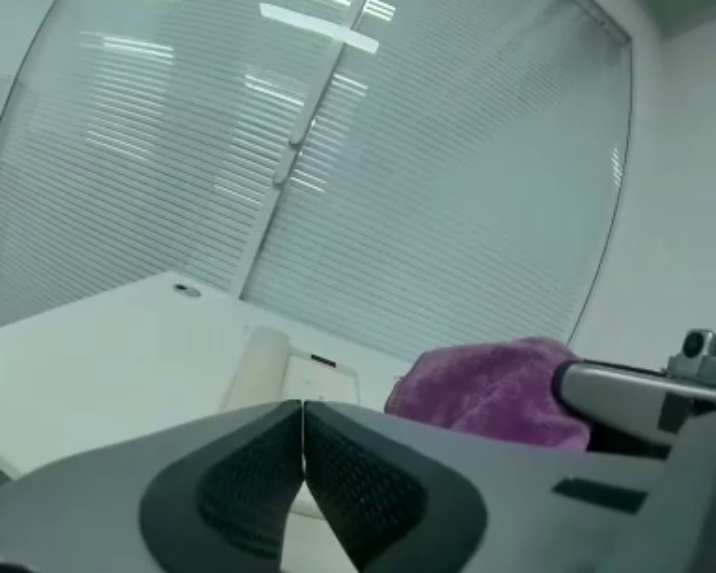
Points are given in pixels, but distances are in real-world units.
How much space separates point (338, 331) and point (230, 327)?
335 mm

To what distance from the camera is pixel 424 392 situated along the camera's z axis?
187mm

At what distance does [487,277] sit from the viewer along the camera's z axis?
837 mm

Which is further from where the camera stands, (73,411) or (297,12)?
(297,12)

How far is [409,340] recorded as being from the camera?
2.725 feet

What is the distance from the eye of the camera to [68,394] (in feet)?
0.593

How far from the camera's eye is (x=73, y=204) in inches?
21.84

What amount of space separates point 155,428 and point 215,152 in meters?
0.652

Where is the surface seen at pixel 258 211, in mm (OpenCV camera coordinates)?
(-247, -187, 661)

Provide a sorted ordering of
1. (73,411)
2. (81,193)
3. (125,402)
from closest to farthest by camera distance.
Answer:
(73,411) < (125,402) < (81,193)

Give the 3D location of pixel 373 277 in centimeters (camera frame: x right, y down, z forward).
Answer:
(4.3, -2.5, 77.3)

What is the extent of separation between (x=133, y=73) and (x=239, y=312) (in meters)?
0.761

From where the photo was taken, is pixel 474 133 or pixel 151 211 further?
pixel 474 133

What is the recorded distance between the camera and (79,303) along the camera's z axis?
30.9 centimetres

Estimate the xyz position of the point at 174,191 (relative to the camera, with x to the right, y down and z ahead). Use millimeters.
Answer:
(-475, -248, 614)

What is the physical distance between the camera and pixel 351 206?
721mm

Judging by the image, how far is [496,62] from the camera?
2.328 ft

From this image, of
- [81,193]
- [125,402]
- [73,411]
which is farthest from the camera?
[81,193]

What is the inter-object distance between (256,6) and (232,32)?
0.366ft

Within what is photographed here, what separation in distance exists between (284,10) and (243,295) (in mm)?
820

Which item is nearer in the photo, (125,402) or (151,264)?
(125,402)

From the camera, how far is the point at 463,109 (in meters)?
0.720

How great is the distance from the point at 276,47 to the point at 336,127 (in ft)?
0.930
